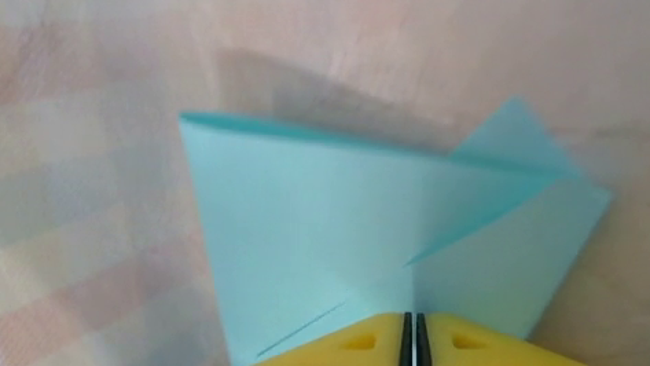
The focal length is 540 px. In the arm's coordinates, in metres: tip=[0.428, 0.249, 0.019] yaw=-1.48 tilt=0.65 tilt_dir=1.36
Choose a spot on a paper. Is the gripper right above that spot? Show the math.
Paper: at (334, 230)
Where the gripper would land: (433, 323)
Error right in the image ≈ -0.018 m
Error up in the image ≈ 0.017 m
Image right, in the arm's axes = (cos(yaw), sin(yaw)) = (cos(-1.48), sin(-1.48)) = (0.091, -0.996)
Image up, in the arm's axes = (-sin(yaw), cos(yaw)) = (0.996, 0.091)
Move = error right × image right + error up × image up = -0.018 × (0.091, -0.996) + 0.017 × (0.996, 0.091) = (0.015, 0.019) m
Target = tip + move = (0.428, 0.249) + (0.015, 0.019) = (0.443, 0.268) m
Length of the move = √(0.015² + 0.019²) = 0.024 m
Lined up (within 0.02 m)? 0.024 ≥ 0.02, so no
